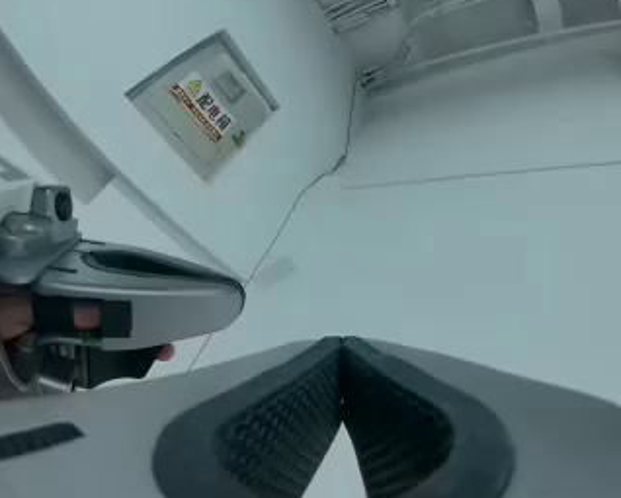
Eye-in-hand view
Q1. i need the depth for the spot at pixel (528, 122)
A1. 101.3 cm

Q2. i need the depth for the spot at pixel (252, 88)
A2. 129.4 cm

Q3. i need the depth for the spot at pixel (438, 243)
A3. 98.5 cm

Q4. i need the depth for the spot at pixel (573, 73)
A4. 97.9 cm

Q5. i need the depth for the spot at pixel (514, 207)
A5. 86.5 cm

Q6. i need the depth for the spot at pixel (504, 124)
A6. 109.6 cm

